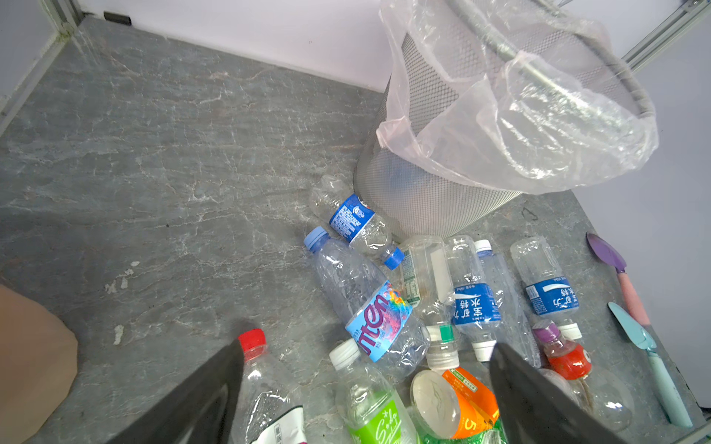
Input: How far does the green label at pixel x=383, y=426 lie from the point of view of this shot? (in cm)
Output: It's about 24.0 centimeters away.
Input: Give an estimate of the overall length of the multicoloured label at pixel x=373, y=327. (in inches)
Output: Estimated 3.0 inches.
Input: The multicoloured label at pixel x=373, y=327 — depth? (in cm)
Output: Depth: 28.4 centimeters.
